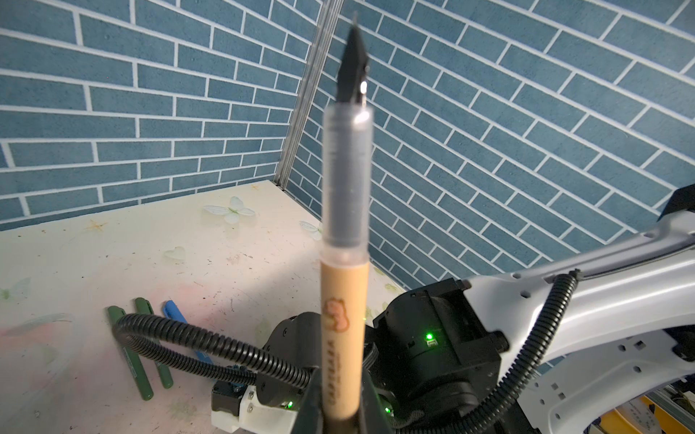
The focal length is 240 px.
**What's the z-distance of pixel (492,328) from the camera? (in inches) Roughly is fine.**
6 inches

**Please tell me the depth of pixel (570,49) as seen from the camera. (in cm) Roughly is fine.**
44 centimeters

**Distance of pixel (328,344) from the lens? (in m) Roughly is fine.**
0.06 meters

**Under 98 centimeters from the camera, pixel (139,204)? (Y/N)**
Y

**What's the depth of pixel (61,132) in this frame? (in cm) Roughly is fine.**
36 centimeters

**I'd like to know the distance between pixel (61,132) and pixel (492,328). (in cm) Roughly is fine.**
58 centimeters

